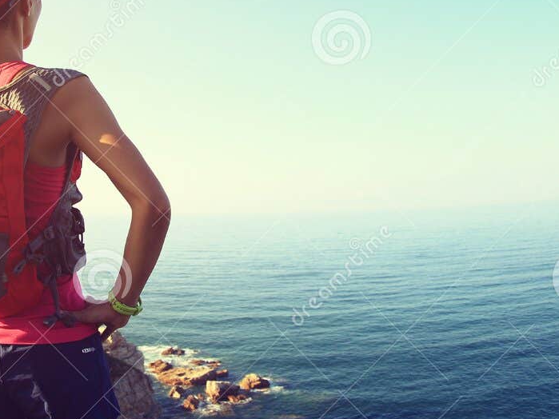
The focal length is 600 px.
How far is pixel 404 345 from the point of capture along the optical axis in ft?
188

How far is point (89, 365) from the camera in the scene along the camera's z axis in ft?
6.70

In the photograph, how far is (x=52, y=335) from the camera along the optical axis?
78.7 inches

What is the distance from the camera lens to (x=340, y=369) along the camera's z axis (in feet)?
165

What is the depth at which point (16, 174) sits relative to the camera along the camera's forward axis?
188 centimetres

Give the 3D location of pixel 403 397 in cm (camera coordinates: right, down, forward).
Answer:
(870, 1343, 4515)

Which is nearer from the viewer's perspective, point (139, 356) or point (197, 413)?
point (139, 356)

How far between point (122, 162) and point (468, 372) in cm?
5383

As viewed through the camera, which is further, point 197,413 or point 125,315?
point 197,413

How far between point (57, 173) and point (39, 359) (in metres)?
0.63

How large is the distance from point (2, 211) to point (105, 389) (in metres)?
0.71

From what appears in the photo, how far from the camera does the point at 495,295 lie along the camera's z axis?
3029 inches

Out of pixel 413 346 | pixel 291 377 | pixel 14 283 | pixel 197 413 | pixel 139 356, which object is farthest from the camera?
pixel 413 346

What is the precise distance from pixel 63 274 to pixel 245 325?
198 ft

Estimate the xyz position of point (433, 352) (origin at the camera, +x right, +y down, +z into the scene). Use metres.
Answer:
(13.66, 12.80, 56.71)

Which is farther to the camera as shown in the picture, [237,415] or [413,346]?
[413,346]

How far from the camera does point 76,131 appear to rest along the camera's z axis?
1930 millimetres

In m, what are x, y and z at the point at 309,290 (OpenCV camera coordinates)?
(3.54, 10.53, 80.14)

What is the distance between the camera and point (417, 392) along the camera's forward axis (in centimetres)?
4651

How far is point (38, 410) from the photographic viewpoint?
1.99 metres

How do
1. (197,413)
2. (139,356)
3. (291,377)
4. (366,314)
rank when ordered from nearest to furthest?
(139,356), (197,413), (291,377), (366,314)

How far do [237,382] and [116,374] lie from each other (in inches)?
666

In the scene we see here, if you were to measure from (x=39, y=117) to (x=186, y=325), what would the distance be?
6094cm
